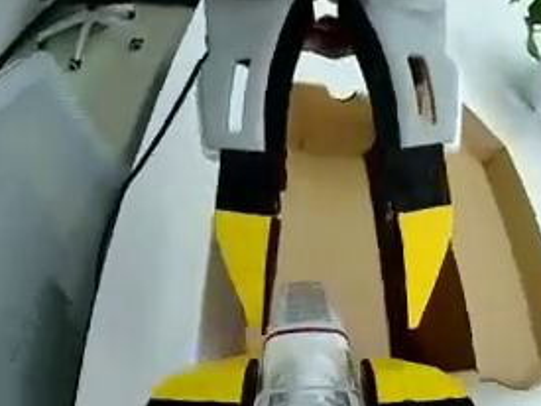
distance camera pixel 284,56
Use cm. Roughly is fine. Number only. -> 15
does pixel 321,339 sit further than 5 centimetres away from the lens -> yes
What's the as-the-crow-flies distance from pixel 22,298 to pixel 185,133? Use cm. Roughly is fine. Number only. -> 26
